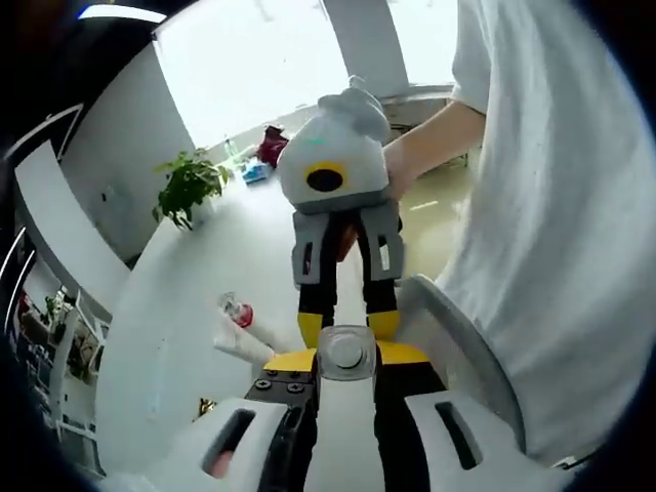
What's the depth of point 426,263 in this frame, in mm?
1325mm.
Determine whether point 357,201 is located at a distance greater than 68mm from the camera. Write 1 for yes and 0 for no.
1
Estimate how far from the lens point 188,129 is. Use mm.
1726mm.
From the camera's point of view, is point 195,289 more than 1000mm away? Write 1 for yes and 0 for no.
0
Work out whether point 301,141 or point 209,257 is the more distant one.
Point 209,257.
